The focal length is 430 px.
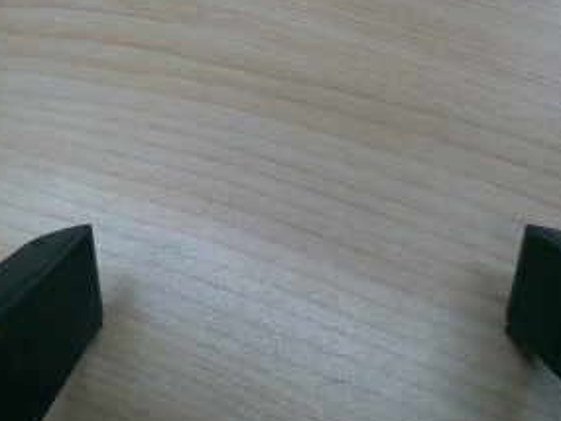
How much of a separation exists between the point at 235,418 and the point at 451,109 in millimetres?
100

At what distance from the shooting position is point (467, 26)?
141 millimetres

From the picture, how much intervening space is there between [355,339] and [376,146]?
0.05 meters

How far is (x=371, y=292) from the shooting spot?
101mm

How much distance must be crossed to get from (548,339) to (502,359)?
0.069 ft

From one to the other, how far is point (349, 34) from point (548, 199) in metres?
0.08

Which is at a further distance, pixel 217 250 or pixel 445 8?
pixel 445 8

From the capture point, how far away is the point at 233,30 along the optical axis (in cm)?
13.7

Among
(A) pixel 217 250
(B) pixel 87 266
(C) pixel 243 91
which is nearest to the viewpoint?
(B) pixel 87 266

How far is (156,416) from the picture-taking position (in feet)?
0.29

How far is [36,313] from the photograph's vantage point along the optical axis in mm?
63

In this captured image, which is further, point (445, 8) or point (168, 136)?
point (445, 8)

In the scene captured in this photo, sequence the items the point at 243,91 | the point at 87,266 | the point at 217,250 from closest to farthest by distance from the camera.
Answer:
the point at 87,266
the point at 217,250
the point at 243,91

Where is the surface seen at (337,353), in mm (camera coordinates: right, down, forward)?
(12, 31, 94)

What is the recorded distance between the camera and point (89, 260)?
0.08 metres

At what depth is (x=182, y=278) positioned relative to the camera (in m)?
0.10

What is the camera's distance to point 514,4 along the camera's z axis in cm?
14.6

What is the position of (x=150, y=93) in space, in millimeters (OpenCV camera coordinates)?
(-38, -35, 125)

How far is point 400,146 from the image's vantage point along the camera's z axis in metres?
0.12

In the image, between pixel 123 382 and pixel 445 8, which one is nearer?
pixel 123 382

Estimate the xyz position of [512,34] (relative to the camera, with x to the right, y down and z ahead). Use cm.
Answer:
(7.5, -5.7, 14.0)

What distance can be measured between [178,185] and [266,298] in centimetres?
3.8
